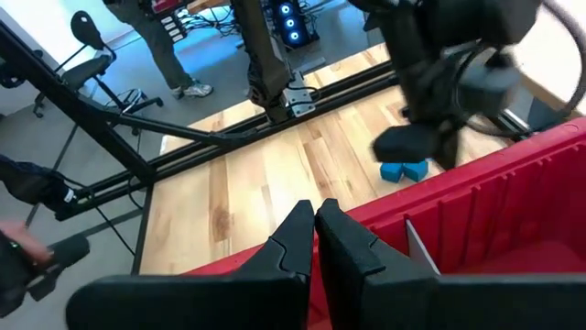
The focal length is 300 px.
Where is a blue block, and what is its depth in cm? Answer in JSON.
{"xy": [419, 172], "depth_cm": 47.9}
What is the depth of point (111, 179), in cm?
77.6
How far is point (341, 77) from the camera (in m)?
0.77
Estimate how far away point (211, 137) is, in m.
0.70
